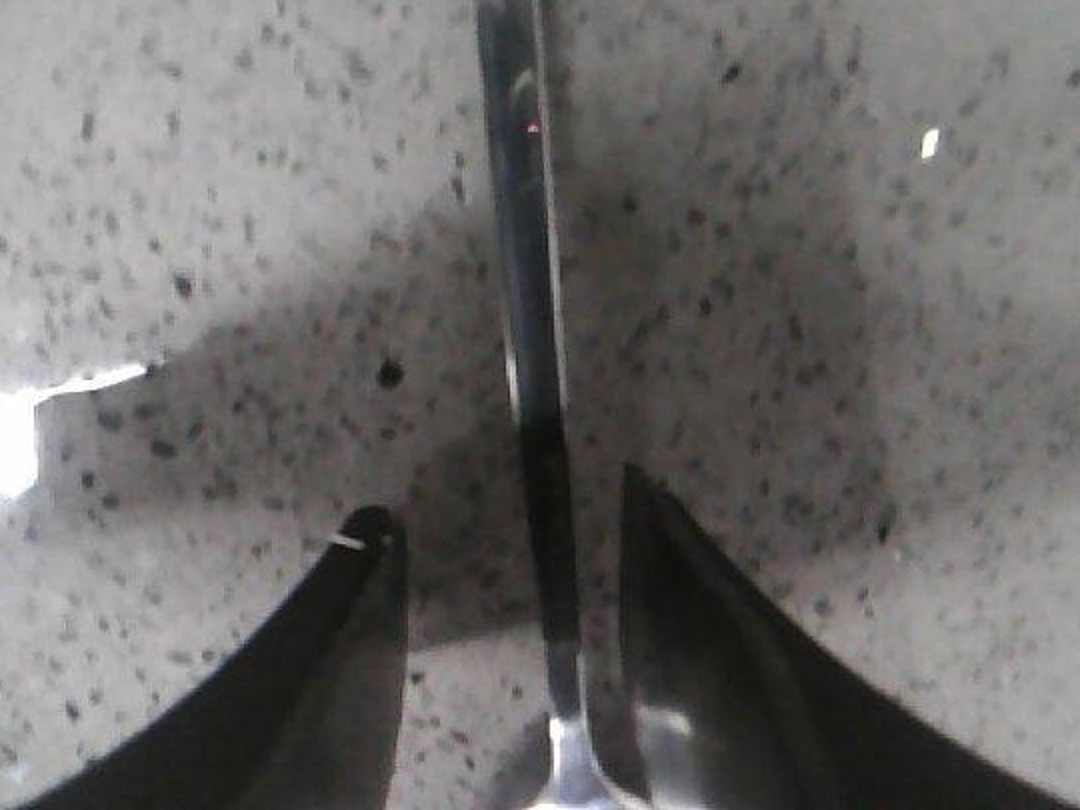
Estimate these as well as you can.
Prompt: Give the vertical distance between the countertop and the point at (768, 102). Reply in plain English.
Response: Its height is 0.0 centimeters.

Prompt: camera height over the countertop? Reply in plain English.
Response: The camera is at 12.0 centimeters.

